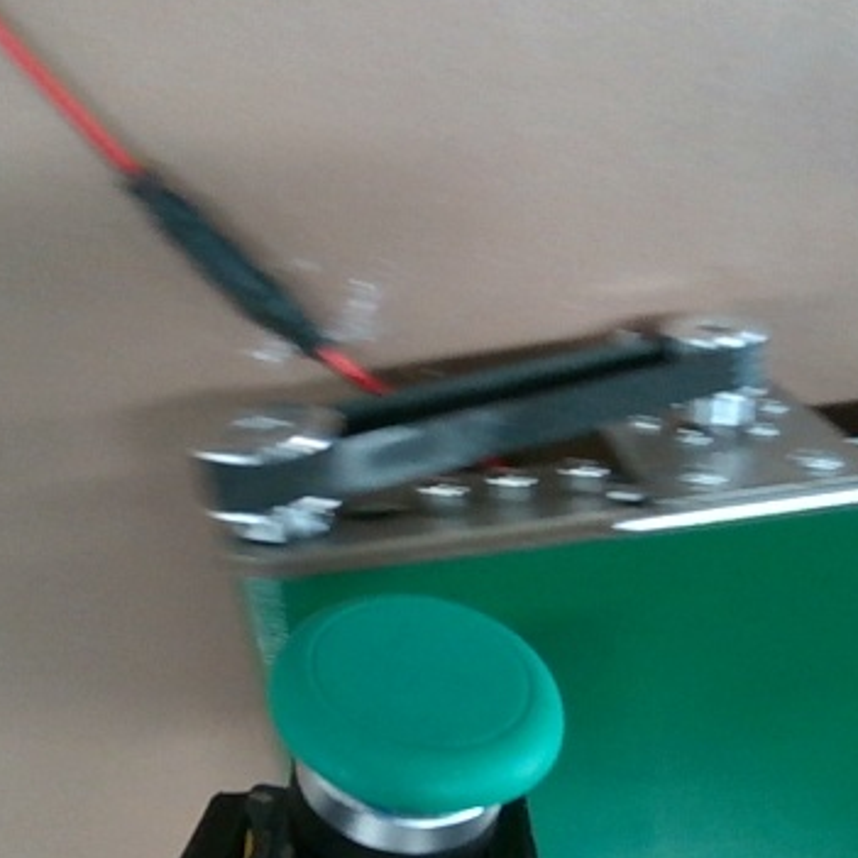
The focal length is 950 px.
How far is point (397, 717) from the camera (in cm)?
12.1
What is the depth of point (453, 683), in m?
0.127
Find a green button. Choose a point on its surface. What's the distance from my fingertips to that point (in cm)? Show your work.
Where the fingertips would meet: at (368, 845), depth ≈ 16.4 cm
Green button: at (407, 697), depth ≈ 12.4 cm
Ahead = object depth - fingertip depth = 12.4 - 16.4 = -4.0 cm
Right of the fingertips ≈ 0.8 cm
Down from the fingertips ≈ -3.5 cm
Total distance = √(ahead² + right² + down²) = √((-4.0)² + 0.8² + (-3.5)²) = 5.4 cm
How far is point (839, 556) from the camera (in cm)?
19.5
